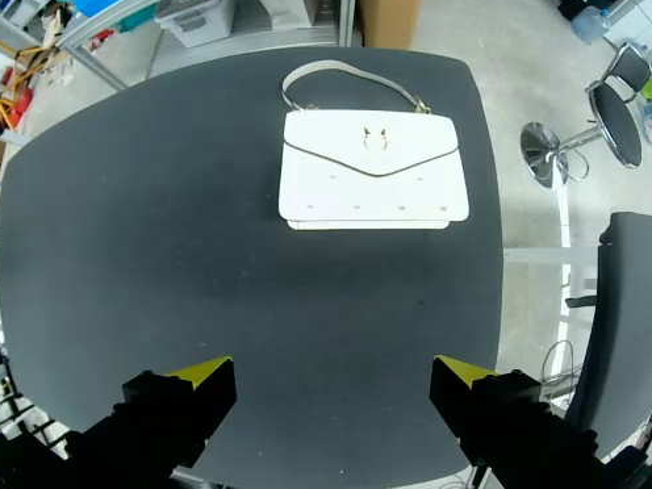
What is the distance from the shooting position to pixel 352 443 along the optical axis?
31.6cm

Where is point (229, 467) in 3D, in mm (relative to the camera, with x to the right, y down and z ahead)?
(-158, 353, 318)

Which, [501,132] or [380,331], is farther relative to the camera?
[501,132]

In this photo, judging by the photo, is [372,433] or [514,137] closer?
[372,433]

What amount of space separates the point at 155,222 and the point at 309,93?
0.274 meters

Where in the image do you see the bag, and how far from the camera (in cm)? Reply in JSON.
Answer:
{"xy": [372, 168], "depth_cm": 27.1}

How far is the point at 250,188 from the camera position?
1.094 feet

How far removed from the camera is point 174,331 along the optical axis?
0.328 m

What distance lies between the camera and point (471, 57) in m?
1.095

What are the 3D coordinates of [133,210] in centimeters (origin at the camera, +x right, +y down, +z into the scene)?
(-28.3, -5.3, 33.6)

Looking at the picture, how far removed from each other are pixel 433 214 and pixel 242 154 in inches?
9.55

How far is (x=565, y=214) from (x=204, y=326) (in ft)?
5.365

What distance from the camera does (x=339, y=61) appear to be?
339mm

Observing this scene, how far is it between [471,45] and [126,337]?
1.852 metres

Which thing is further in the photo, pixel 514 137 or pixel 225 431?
pixel 514 137

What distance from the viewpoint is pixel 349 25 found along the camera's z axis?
0.720m

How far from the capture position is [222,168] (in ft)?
1.100

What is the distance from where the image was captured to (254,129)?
0.337 metres
